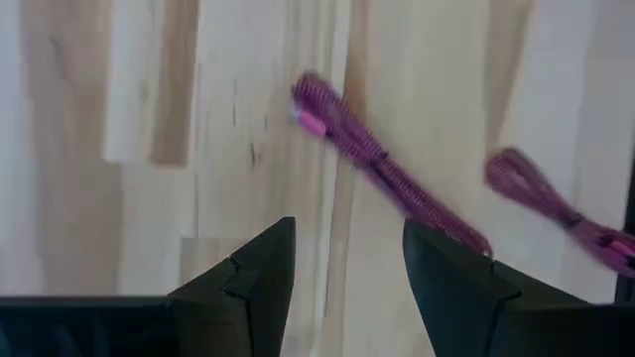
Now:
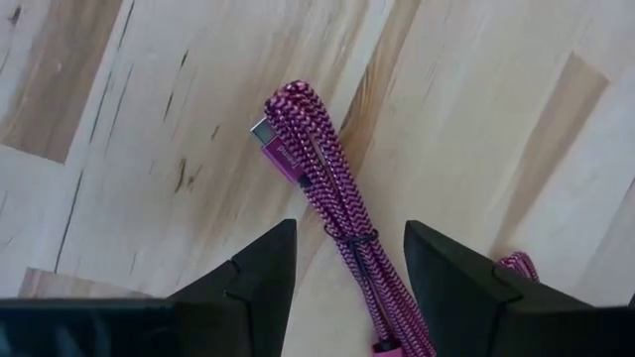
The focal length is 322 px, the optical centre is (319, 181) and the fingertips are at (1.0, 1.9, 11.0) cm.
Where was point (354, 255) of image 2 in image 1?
[378, 173]
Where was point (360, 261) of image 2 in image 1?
[384, 175]
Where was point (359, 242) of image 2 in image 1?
[379, 163]
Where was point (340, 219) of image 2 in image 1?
[361, 152]
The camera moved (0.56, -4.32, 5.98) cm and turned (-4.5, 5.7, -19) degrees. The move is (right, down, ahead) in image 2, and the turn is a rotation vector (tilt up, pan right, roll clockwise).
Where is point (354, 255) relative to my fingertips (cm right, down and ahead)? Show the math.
In image 1: (378, 173)
Lens distortion: small
Without the rotation = (378, 173) rotated by (4.5, -5.7, 19) degrees = (350, 163)
Parallax in y = 163 - 255 = -92 px
Pixels from centre = 163 - 181 = -18 px
Depth = (focal length × move down - pixels from centre × move ahead) / parallax = (322 × (-4.32) - (-18) × 5.98) / (-92) = (-1391.04 - (-107.64)) / (-92) = -1283.4 / (-92) = 14.0 cm
Right of the camera = (x - centre x) × depth / focal length = (354 - 319) × 14.0 / 322 = 1.5 cm
Down from the camera = (y - centre y) × depth / focal length = (255 - 181) × 14.0 / 322 = 3.2 cm
From the fingertips = (right, down, depth) - fingertips = (1.5, 3.2, 14.0) - (1.0, 1.9, 11.0) = (0.5, 1.3, 3.0) cm
If I closed now, would that point be between the fingertips? no
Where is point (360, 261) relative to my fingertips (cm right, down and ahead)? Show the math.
In image 1: (384, 175)
Lens distortion: small
Without the rotation = (384, 175) rotated by (4.5, -5.7, 19) degrees = (354, 166)
Parallax in y = 166 - 261 = -95 px
Pixels from centre = 166 - 181 = -15 px
Depth = (focal length × move down - pixels from centre × move ahead) / parallax = (322 × (-4.32) - (-15) × 5.98) / (-95) = (-1391.04 - (-89.7)) / (-95) = -1301.34 / (-95) = 13.7 cm
Right of the camera = (x - centre x) × depth / focal length = (360 - 319) × 13.7 / 322 = 1.7 cm
Down from the camera = (y - centre y) × depth / focal length = (261 - 181) × 13.7 / 322 = 3.4 cm
From the fingertips = (right, down, depth) - fingertips = (1.7, 3.4, 13.7) - (1.0, 1.9, 11.0) = (0.7, 1.5, 2.7) cm
If I closed now, would that point be between the fingertips? no
